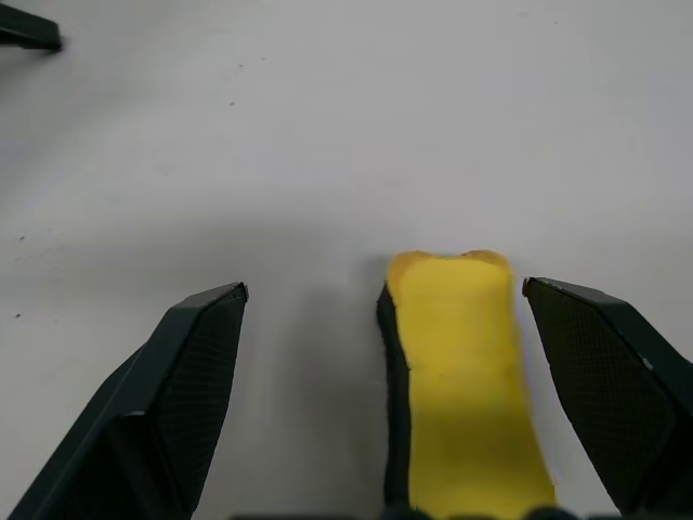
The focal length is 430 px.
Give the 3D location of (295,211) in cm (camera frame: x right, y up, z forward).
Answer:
(-1.6, 1.7, 15.2)

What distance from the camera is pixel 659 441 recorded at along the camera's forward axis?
0.062 m

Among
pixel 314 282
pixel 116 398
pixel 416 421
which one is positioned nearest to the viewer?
pixel 116 398

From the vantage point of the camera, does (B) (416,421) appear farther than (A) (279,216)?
No

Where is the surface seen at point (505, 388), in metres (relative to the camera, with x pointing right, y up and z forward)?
(0.040, -0.031, 0.103)

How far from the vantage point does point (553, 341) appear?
0.090 metres

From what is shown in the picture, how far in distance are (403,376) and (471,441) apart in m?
0.021

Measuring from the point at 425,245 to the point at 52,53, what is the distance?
18.8cm

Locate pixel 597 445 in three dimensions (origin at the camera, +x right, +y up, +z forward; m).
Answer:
(0.045, -0.033, 0.075)

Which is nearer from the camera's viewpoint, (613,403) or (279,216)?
(613,403)

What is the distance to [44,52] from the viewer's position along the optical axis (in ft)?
0.627

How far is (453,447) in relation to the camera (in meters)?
0.095

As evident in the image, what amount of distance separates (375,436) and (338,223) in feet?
0.231

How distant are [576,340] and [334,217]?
90 millimetres

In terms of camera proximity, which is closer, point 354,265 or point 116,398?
point 116,398

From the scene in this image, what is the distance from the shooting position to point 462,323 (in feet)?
0.366

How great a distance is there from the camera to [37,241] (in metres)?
0.144

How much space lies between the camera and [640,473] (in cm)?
6.6

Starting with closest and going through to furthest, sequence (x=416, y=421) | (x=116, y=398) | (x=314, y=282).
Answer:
(x=116, y=398)
(x=416, y=421)
(x=314, y=282)

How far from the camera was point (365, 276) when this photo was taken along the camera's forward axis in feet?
0.460

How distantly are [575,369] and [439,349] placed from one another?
0.033 meters

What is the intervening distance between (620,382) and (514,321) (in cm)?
4.5

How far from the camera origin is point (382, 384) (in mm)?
124
